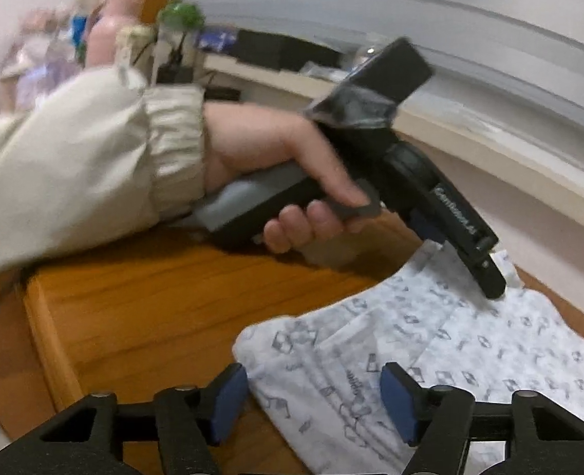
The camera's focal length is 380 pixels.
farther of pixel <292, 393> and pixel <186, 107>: Pixel <186, 107>
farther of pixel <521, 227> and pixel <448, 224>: Pixel <521, 227>
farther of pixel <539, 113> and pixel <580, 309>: Pixel <539, 113>
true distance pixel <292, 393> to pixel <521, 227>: 34.6cm
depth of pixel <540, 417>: 7.1cm
